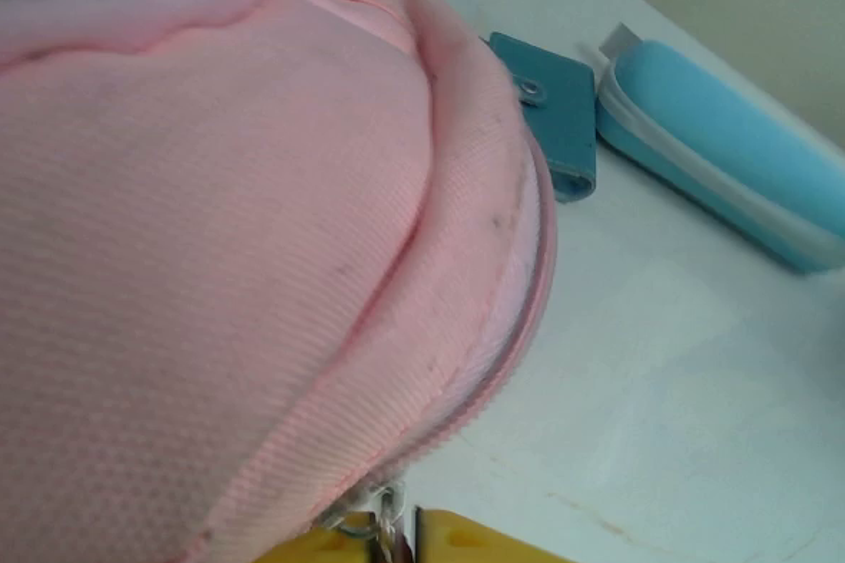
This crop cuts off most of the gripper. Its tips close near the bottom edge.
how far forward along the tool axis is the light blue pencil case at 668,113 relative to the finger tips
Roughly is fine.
26 centimetres
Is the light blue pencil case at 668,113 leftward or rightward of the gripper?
Right
